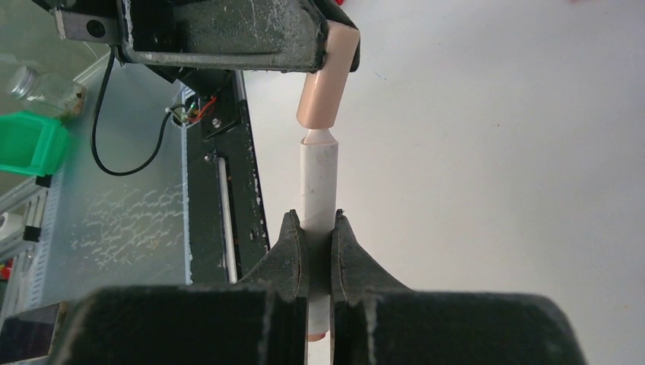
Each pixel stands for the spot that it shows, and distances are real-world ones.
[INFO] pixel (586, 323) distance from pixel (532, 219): 3.3 in.
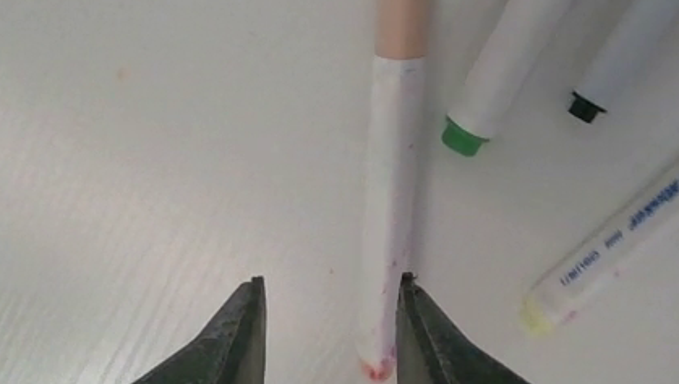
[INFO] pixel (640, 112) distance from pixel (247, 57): 4.0 in.
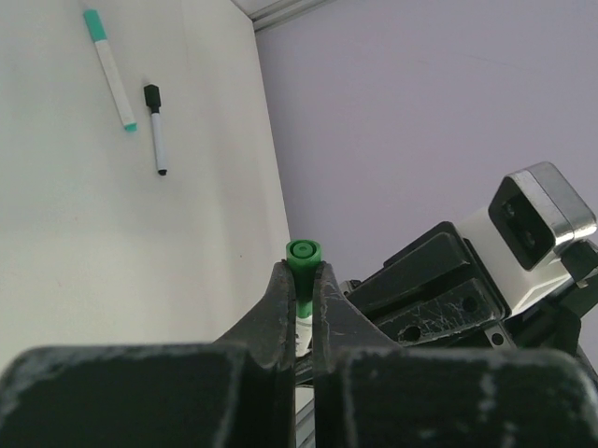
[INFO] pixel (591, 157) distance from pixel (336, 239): 16.7 in.
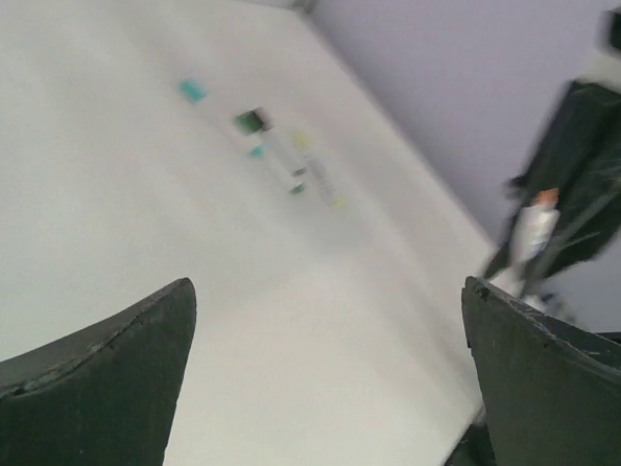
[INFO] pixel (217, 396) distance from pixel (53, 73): 13.6 in.
